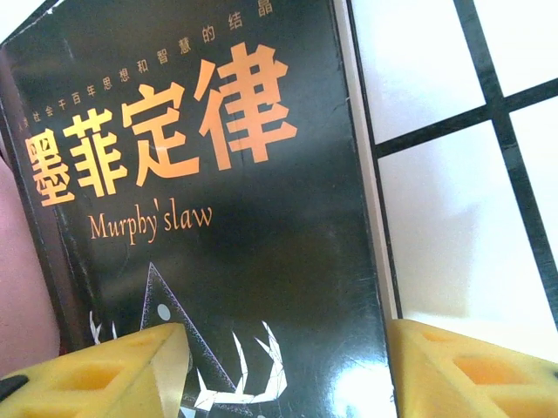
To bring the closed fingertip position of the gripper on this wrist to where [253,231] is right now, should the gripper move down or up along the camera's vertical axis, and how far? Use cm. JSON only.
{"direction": "up", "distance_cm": 2.9}

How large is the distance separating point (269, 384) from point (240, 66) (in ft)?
0.316

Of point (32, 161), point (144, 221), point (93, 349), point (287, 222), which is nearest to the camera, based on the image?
point (93, 349)

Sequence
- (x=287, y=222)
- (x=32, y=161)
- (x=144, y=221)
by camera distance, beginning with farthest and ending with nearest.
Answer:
1. (x=32, y=161)
2. (x=144, y=221)
3. (x=287, y=222)

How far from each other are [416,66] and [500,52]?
0.062 ft

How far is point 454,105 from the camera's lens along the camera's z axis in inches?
3.48

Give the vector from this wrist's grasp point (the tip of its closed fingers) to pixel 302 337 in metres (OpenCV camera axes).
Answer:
(0.005, 0.003, 0.011)

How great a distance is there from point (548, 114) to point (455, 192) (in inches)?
1.06

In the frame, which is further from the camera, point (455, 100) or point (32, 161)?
point (32, 161)

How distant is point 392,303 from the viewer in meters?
0.105

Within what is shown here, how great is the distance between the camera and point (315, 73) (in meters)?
0.092

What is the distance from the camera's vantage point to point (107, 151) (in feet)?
0.414

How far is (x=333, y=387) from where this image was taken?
9.7 centimetres

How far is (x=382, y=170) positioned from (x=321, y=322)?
0.157 feet

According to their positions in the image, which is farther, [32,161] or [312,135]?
[32,161]

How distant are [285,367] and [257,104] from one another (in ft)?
0.259

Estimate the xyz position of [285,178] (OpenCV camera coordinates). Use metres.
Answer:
(0.002, -0.010, 0.097)

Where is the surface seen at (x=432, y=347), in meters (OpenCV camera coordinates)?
(0.033, 0.029, 0.073)

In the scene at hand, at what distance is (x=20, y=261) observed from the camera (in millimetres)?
152

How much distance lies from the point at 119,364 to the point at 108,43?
0.359ft

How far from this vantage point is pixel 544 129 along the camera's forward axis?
82 mm

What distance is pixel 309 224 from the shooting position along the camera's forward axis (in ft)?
0.318

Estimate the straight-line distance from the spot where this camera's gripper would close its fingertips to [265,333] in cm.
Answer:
1.9

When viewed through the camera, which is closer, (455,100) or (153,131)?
(455,100)

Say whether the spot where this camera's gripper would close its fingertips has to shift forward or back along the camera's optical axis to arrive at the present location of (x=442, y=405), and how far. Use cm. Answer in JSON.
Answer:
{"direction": "back", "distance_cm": 3.1}

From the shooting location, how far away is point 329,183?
9.3cm

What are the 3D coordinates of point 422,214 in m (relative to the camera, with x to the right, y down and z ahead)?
(0.040, 0.001, 0.097)
